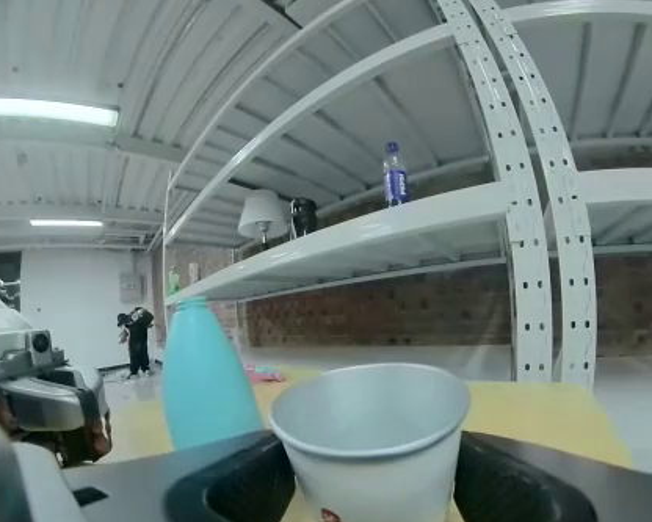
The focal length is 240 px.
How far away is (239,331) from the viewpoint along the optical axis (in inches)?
72.92

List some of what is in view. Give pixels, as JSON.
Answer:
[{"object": "cup", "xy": [369, 461]}]

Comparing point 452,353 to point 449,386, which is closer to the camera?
point 449,386

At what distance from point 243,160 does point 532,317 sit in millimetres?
948

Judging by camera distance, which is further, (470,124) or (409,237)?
(470,124)

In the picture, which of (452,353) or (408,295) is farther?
(408,295)

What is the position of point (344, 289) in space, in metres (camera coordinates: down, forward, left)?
(0.155, 1.315, -0.097)

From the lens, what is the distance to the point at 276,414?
72 millimetres

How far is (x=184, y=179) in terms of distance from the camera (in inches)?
63.73

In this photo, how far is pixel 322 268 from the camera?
804 millimetres

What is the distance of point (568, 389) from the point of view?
0.169 metres

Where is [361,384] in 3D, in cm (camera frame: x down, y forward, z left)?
(5.4, 9.4, -1.4)

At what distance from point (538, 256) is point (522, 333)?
0.364 ft

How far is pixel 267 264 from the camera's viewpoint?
659 millimetres

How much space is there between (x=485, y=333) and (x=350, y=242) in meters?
0.733

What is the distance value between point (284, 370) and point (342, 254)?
0.929ft

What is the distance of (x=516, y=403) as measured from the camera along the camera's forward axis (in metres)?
0.180

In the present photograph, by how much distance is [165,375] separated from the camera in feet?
0.528
